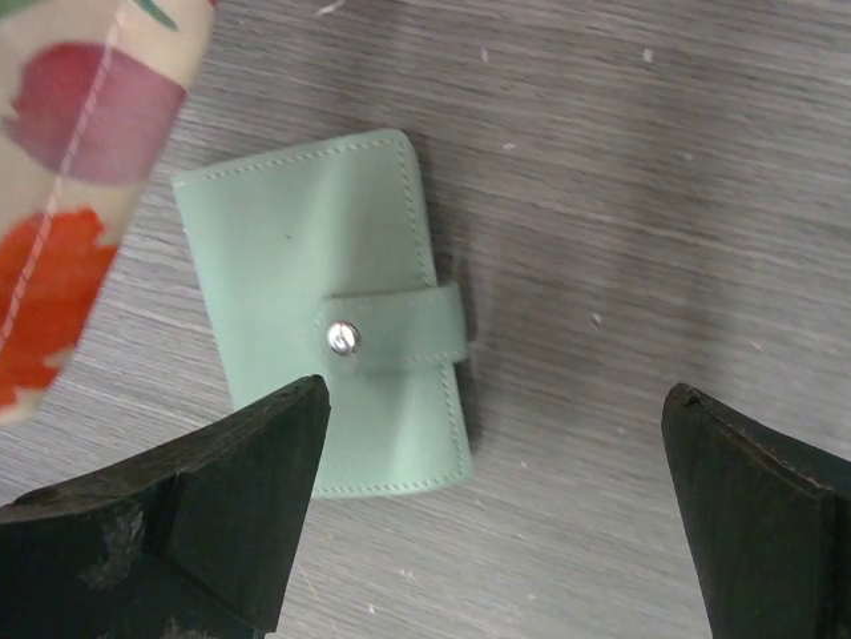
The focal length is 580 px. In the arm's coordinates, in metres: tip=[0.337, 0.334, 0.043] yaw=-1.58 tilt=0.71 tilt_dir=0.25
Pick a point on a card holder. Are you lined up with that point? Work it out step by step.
Card holder: pixel (329, 305)
Where the gripper would land, going straight down: (512, 370)
Offset right in the image ≈ -0.047 m
Offset up in the image ≈ 0.022 m
Image right, in the arm's axes = (cos(yaw), sin(yaw)) = (cos(-1.58), sin(-1.58)) = (-0.009, -1.000)
Image up, in the arm's axes = (-sin(yaw), cos(yaw)) = (1.000, -0.009)
Move = offset right × image right + offset up × image up = -0.047 × (-0.009, -1.000) + 0.022 × (1.000, -0.009) = (0.022, 0.047) m
Target = tip + move = (0.337, 0.334) + (0.022, 0.047) = (0.359, 0.381) m
Length of the move = √(0.022² + 0.047²) = 0.052 m
Lined up (within 0.02 m)? 0.052 ≥ 0.02, so no
